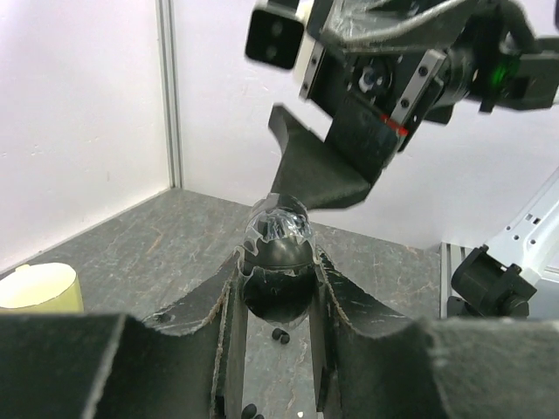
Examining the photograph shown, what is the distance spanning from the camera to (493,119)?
0.64 metres

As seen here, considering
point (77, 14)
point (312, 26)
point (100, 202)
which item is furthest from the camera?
point (100, 202)

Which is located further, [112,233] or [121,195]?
[121,195]

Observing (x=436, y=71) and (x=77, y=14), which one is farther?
(x=77, y=14)

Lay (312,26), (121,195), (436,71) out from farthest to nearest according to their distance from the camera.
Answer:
(121,195) > (312,26) > (436,71)

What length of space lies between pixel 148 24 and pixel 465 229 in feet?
2.79

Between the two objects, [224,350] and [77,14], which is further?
[77,14]

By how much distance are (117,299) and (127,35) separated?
567 mm

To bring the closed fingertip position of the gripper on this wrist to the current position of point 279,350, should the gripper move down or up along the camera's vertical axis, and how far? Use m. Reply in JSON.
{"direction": "down", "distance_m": 0.177}

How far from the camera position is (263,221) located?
4.21 inches

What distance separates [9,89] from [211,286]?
0.67 m

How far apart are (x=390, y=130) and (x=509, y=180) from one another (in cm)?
60.7

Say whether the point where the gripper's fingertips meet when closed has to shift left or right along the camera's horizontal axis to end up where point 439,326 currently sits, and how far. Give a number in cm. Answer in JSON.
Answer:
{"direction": "right", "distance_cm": 1.7}

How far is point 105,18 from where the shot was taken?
2.243ft

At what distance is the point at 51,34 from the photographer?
59.7cm

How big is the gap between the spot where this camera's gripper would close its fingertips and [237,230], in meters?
0.63

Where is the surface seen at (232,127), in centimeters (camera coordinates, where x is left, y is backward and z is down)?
(13.1, -86.6, -21.0)

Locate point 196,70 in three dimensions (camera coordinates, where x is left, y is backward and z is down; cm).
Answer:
(21.7, -84.3, -34.9)

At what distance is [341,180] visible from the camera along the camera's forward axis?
0.714ft

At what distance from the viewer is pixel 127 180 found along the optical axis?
0.84 metres

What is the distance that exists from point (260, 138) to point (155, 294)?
45.4 cm

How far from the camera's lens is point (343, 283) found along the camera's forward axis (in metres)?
0.10

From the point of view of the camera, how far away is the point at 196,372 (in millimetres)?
54

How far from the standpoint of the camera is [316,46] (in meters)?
0.23

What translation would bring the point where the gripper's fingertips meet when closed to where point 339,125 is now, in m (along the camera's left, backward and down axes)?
(-0.039, -0.083, -0.077)

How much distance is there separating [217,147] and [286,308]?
0.84 m

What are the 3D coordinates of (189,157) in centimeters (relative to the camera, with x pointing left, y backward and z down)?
(26.7, -95.6, -14.9)
